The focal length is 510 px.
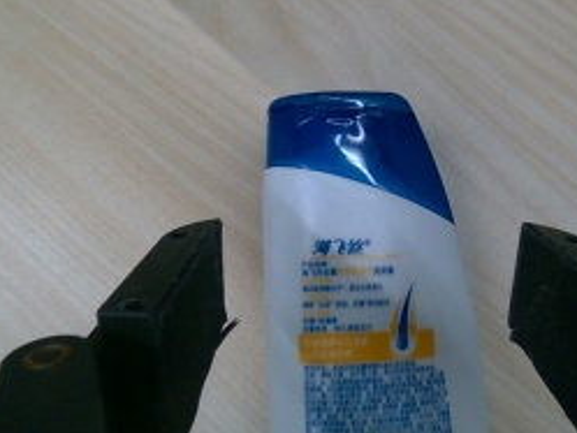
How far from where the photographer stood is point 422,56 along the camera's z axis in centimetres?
16.9

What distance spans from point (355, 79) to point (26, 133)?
0.365 ft

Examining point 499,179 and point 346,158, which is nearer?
point 346,158

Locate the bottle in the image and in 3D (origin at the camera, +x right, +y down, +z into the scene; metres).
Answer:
(367, 323), at (0.020, 0.027, 0.124)

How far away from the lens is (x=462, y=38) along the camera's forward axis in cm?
16.9

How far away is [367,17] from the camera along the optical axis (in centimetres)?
17.2

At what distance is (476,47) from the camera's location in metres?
0.169

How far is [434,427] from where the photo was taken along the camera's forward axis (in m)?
0.124

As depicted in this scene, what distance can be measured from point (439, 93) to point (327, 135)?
5.7 cm

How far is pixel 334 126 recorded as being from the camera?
13.3 cm

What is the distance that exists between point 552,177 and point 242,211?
0.338 ft

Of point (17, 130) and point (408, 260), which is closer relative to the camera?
point (408, 260)

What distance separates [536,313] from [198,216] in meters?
0.108

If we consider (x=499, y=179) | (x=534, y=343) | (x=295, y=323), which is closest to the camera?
(x=534, y=343)

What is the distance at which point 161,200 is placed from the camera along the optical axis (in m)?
0.167

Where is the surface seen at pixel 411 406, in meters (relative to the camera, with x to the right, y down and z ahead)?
(0.031, 0.047, 0.123)

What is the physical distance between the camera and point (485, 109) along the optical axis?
0.166 meters

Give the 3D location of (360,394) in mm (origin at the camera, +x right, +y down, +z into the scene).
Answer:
(18, 44, 122)
